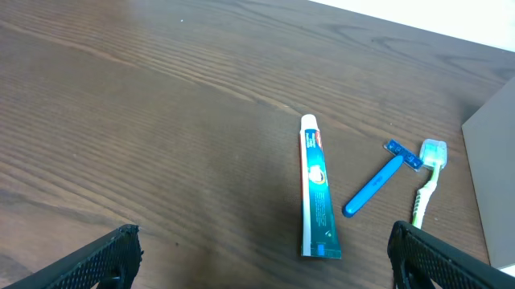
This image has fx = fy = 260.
gripper tip distance to the toothpaste tube at (315, 197) - 14.3 centimetres
